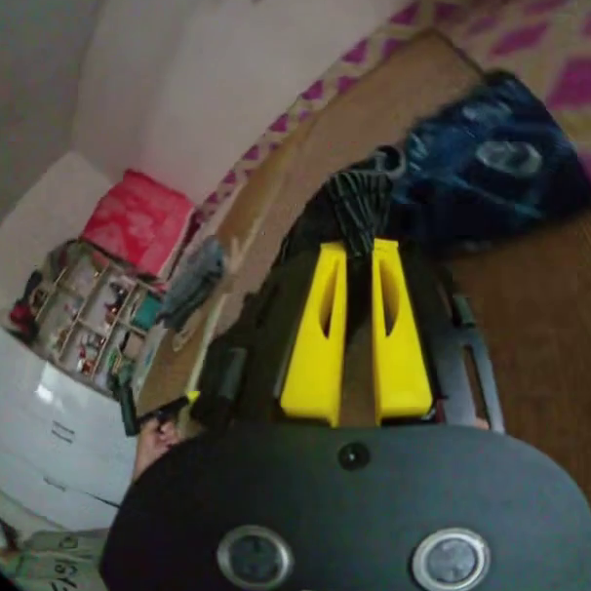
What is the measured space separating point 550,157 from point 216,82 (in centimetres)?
225.6

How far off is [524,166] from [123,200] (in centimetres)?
333.5

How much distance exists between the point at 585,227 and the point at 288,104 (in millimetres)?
2057

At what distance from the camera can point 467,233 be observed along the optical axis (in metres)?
0.278

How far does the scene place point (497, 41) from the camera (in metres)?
0.405

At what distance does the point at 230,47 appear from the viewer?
1418 millimetres

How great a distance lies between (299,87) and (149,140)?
1647 millimetres

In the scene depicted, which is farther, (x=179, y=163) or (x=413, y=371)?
(x=179, y=163)

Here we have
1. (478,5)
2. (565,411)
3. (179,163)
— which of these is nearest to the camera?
(565,411)

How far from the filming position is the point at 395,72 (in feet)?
2.926

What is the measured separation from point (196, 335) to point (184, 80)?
1.970m

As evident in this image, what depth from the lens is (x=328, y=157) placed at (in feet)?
3.000

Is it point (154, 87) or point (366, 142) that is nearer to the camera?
point (366, 142)

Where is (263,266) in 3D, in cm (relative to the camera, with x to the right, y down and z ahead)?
(-9.7, -8.5, 84.2)

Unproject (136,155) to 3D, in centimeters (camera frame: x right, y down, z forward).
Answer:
(-177.6, -135.2, 249.9)

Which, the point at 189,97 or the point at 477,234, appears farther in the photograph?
the point at 189,97

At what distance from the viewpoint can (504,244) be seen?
0.249 meters

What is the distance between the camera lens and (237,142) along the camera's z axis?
2.113m

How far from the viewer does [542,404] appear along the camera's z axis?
162 mm

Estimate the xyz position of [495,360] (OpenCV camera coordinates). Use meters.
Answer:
(0.183, 0.070, 0.214)

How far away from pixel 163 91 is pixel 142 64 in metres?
0.301

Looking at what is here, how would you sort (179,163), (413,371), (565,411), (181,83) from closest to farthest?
(413,371) → (565,411) → (181,83) → (179,163)

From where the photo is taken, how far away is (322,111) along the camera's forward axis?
1515mm
